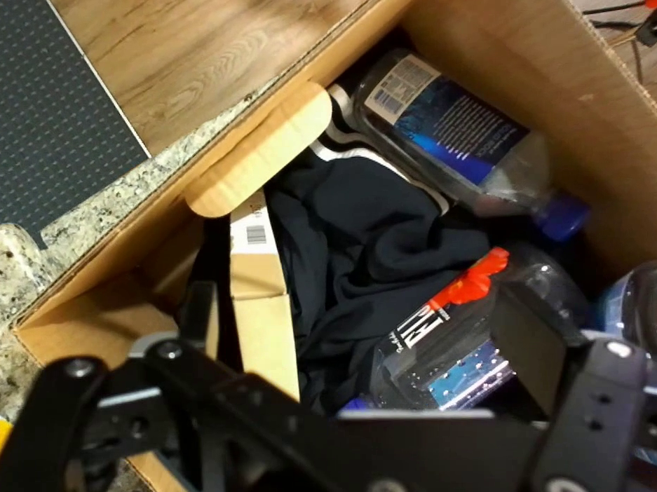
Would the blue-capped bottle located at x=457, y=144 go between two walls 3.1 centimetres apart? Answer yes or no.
No.
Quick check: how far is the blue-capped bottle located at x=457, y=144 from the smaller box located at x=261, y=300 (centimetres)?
Approximately 19.7 centimetres.
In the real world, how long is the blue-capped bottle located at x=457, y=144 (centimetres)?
Approximately 18.0 centimetres.
